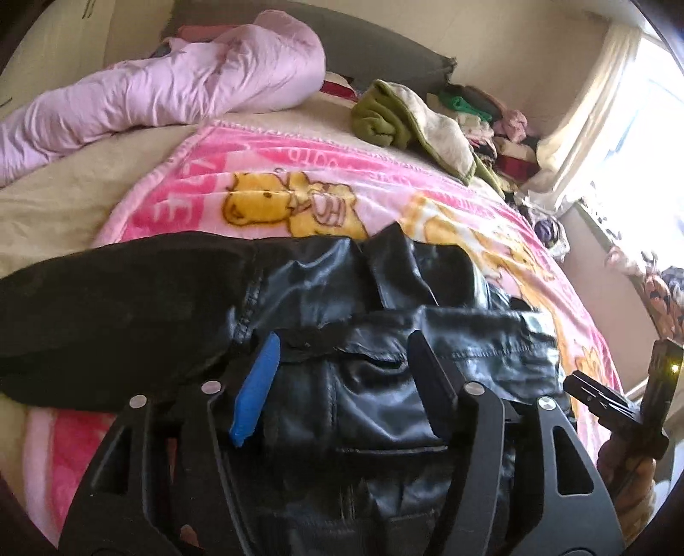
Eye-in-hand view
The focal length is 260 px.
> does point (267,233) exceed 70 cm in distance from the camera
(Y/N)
N
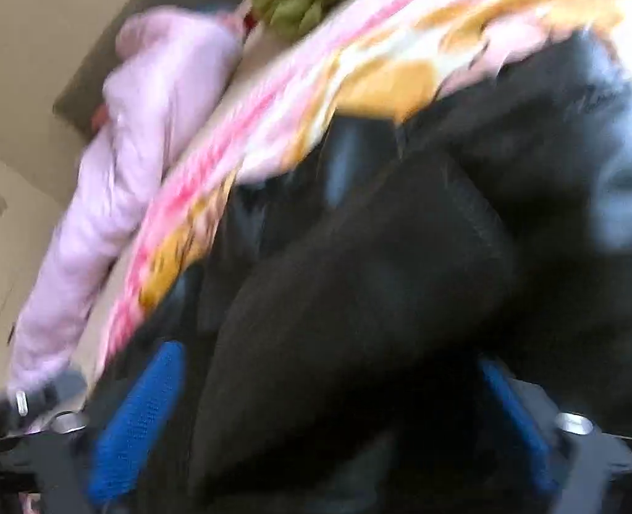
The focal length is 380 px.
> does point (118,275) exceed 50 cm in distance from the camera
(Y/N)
Y
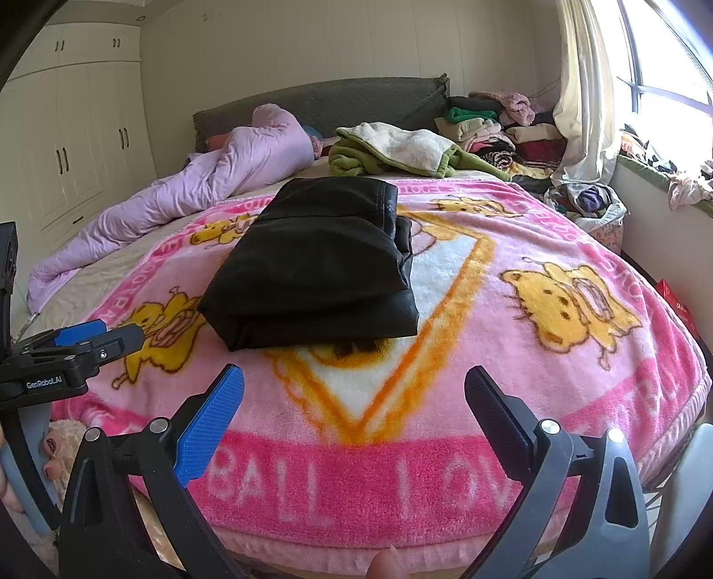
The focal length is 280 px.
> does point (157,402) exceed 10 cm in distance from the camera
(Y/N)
Y
